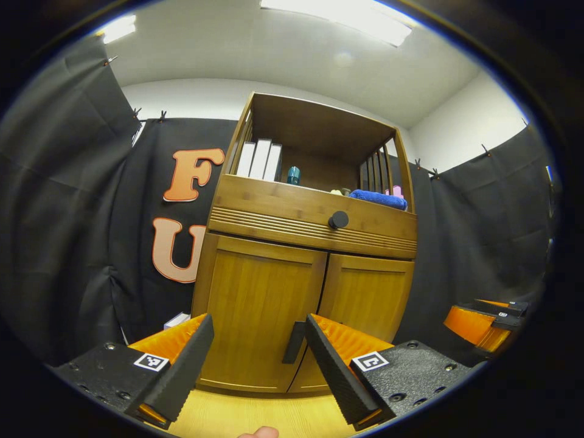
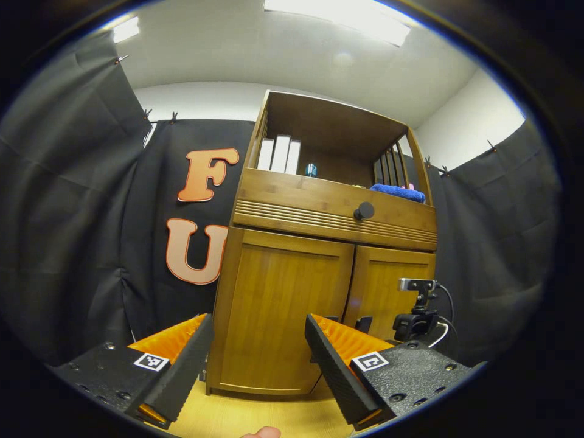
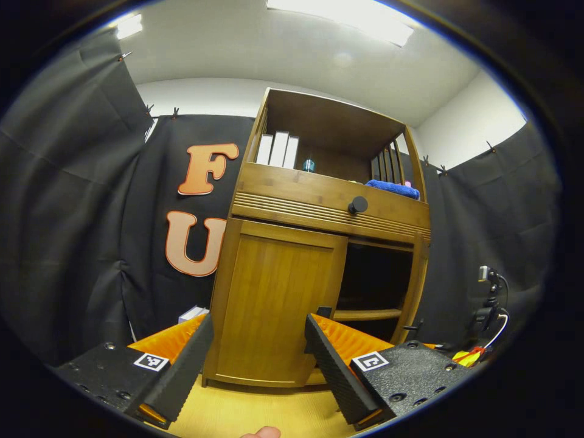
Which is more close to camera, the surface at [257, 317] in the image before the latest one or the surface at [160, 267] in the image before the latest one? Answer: the surface at [257, 317] in the image before the latest one
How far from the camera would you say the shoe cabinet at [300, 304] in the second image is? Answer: around 35.8 centimetres
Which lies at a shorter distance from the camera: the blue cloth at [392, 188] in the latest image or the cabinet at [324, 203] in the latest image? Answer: the cabinet
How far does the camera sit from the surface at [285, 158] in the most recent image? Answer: around 51.8 centimetres
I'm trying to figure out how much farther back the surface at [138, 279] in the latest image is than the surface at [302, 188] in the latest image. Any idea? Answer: around 16.8 centimetres
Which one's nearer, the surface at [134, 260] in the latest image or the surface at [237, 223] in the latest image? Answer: the surface at [237, 223] in the latest image
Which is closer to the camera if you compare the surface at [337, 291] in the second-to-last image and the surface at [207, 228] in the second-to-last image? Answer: the surface at [337, 291] in the second-to-last image
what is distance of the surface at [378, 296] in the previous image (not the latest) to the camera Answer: around 38.4 centimetres
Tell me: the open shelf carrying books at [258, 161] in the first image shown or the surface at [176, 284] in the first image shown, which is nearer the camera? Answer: the open shelf carrying books at [258, 161] in the first image shown
